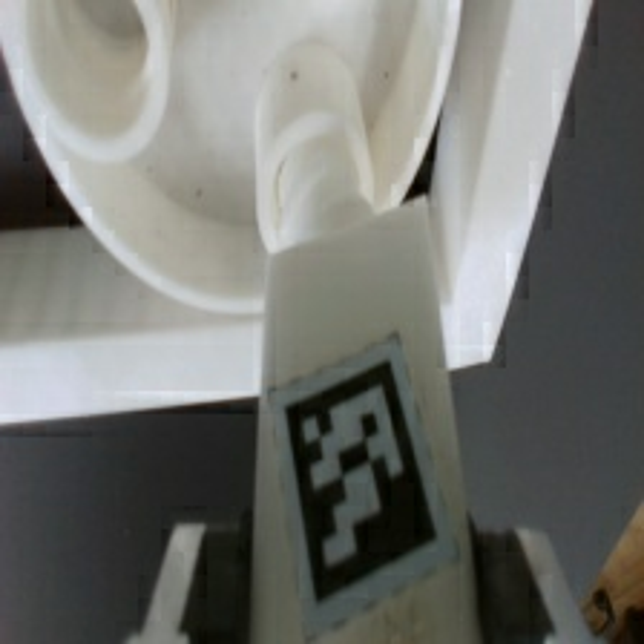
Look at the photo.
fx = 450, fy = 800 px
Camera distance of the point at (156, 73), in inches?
About 4.4 in.
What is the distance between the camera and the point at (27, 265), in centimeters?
Maybe 15.0 cm.
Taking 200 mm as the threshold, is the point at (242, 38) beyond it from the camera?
No
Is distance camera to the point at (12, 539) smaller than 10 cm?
No
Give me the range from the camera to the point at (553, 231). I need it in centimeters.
Depth: 18.5 cm.
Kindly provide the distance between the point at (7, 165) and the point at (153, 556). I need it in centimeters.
Roughly 14.8 cm.
